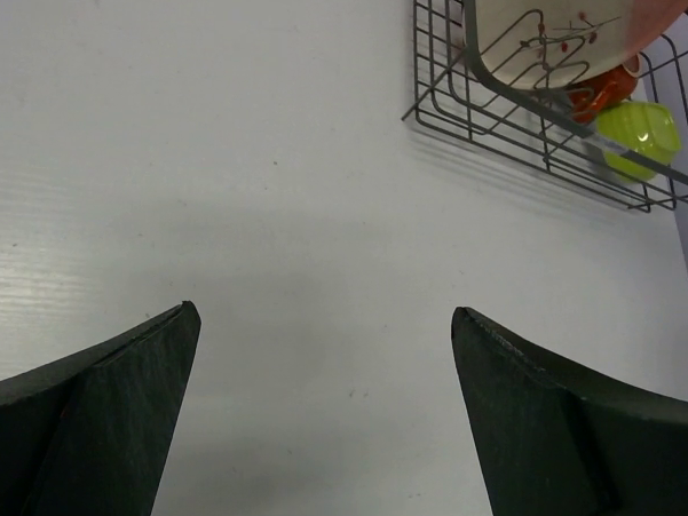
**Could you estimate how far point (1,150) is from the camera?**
about 25.1 centimeters

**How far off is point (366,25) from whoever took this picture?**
about 41.9 centimeters

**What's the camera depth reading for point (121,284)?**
about 26.6 centimeters

